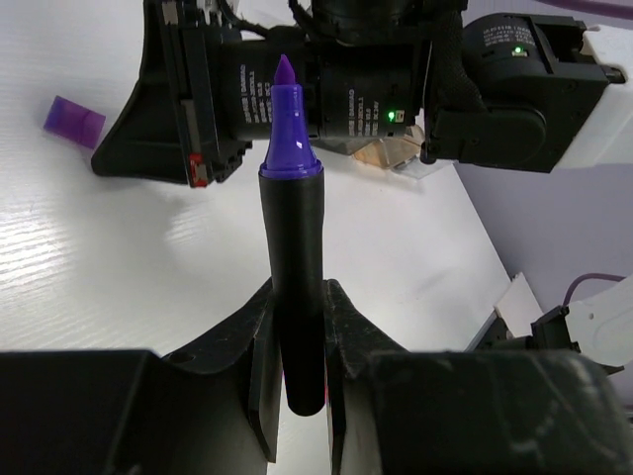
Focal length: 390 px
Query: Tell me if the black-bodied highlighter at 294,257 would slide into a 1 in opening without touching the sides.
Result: yes
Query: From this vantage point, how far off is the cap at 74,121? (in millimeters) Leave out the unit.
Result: 255
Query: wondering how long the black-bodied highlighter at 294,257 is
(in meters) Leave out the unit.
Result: 0.095
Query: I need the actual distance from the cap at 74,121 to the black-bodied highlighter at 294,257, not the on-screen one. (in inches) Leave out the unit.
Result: 9.4
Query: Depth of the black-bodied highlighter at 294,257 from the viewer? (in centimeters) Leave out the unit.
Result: 9.8
